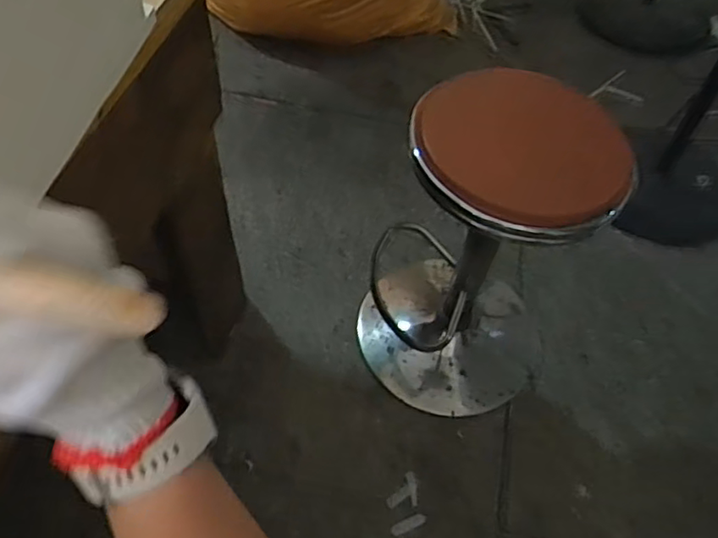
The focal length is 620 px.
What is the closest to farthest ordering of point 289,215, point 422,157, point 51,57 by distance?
point 51,57 < point 422,157 < point 289,215

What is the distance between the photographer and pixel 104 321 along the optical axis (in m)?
0.194

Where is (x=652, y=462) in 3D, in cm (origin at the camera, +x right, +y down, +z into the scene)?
(52.3, 34.5, 110.6)

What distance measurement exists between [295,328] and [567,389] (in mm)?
573

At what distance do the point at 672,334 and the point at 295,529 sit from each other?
80.4cm

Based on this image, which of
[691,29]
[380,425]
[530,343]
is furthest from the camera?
[691,29]

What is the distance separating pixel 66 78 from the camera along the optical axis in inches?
17.06

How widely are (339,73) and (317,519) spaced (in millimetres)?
1164

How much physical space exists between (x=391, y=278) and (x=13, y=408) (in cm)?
114.2

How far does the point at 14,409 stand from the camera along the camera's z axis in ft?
0.721

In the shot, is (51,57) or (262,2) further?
(262,2)

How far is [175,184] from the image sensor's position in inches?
31.93

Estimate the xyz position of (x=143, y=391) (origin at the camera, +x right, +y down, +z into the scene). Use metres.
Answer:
(-0.088, 0.050, 0.254)

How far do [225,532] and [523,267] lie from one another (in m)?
1.151

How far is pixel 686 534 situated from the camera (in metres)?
1.048

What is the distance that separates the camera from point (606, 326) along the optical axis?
4.515ft

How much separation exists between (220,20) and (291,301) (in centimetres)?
88.3

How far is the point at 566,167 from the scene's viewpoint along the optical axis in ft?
2.666

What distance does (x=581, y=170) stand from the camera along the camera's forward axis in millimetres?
791

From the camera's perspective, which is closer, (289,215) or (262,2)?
(289,215)

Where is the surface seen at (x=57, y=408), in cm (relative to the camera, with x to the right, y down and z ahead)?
(-11.2, 5.2, 23.1)

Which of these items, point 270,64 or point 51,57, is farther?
point 270,64

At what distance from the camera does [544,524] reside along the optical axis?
1.119 metres
